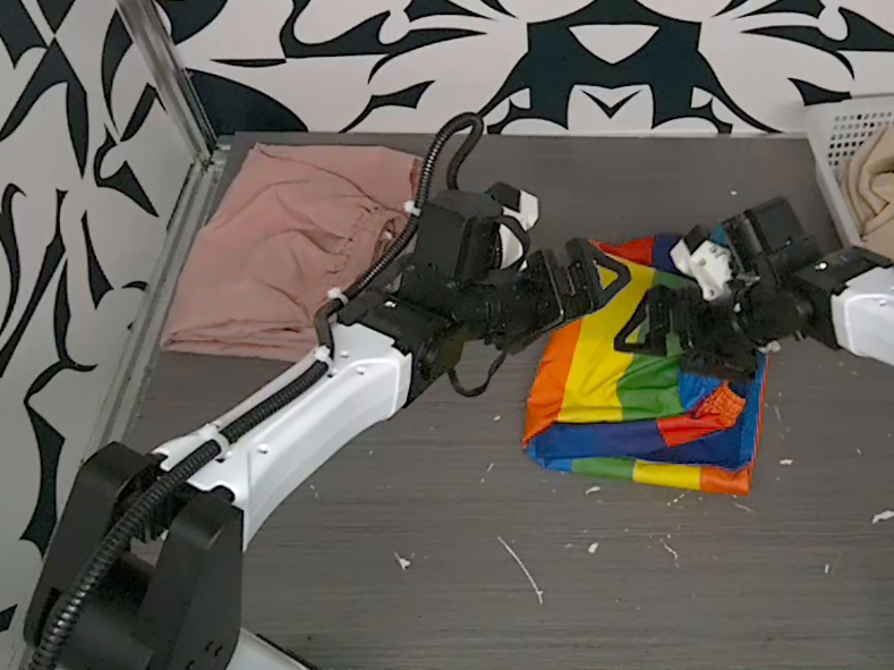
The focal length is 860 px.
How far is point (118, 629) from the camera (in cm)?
43.8
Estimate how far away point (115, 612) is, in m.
0.444
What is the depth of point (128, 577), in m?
0.460
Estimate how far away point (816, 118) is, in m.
1.154
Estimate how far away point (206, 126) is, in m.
1.258
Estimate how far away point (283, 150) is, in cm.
120.6
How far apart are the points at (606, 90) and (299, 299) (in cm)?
51.2
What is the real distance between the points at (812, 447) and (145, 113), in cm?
95.0
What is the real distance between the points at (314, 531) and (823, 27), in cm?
88.6
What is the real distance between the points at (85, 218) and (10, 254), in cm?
14.3
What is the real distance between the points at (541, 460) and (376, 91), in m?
0.595
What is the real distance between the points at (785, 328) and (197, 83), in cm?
90.9
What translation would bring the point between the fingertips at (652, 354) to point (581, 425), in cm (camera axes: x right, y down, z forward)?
-7.4, 7.7, 0.6
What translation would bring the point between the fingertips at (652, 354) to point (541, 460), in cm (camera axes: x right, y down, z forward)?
-11.8, 11.7, 1.8
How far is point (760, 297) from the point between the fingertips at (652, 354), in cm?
16.8
